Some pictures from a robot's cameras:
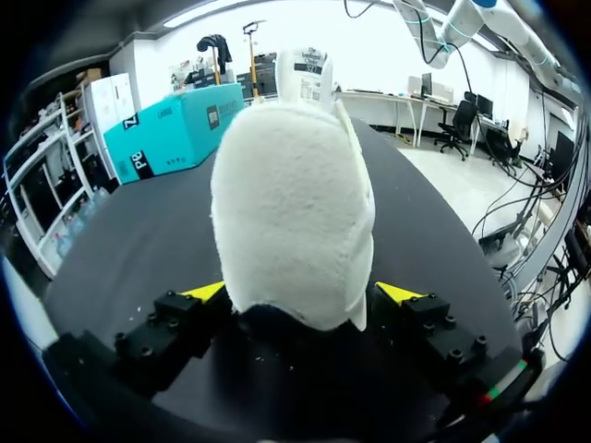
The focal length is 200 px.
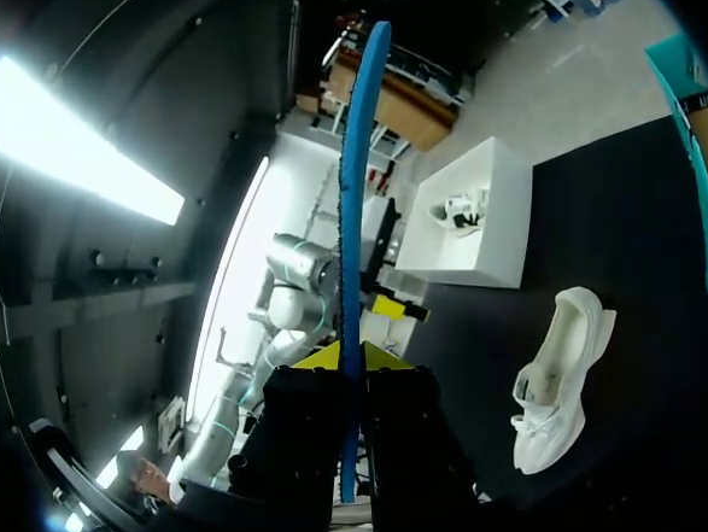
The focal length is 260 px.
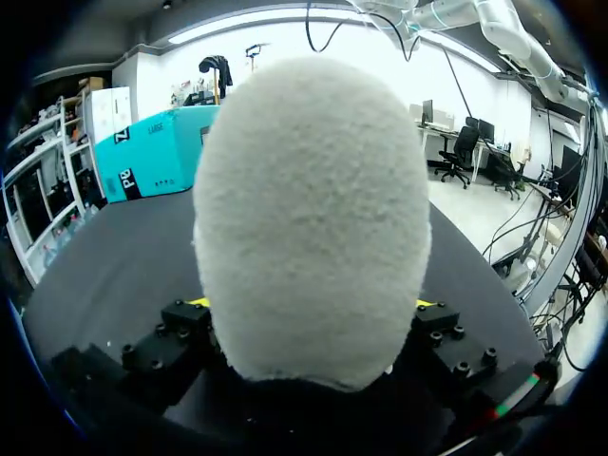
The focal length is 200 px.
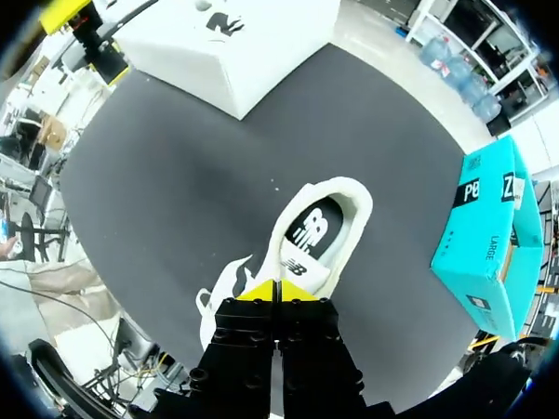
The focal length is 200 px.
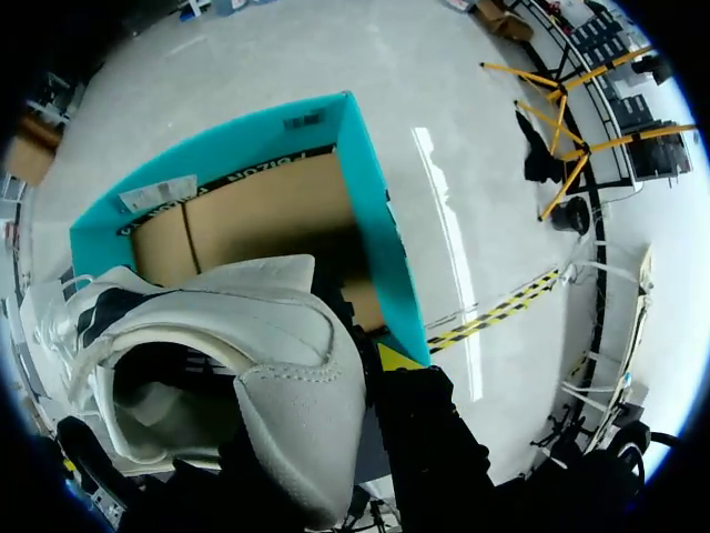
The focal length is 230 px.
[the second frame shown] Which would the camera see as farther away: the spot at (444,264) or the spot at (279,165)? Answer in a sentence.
The spot at (279,165) is the more distant one.
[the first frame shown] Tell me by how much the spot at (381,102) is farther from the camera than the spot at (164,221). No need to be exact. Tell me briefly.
By about 8 feet.
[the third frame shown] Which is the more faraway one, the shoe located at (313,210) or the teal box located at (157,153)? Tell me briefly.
The teal box.
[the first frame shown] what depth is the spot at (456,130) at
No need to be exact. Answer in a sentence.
The camera is 6 feet from the spot at (456,130).
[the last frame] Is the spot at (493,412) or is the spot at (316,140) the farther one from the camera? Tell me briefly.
the spot at (493,412)
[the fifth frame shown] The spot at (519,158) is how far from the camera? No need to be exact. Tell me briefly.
Close to 4 feet.
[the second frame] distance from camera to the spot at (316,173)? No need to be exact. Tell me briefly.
Estimated at 15 feet.
